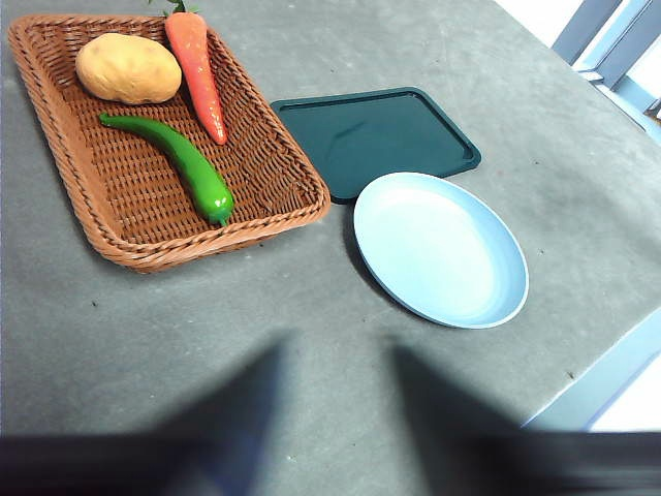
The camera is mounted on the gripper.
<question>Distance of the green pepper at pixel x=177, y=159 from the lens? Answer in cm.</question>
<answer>about 41.6 cm</answer>
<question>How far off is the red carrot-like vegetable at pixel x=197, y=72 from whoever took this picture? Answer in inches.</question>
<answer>about 18.4 in</answer>
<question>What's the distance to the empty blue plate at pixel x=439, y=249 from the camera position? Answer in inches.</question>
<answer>about 20.3 in</answer>
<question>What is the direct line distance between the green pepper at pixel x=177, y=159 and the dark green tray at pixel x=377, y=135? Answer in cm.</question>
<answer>about 27.4 cm</answer>
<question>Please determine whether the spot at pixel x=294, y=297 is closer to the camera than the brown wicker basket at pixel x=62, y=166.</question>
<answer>no</answer>
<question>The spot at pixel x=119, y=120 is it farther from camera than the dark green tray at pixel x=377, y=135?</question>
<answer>no</answer>
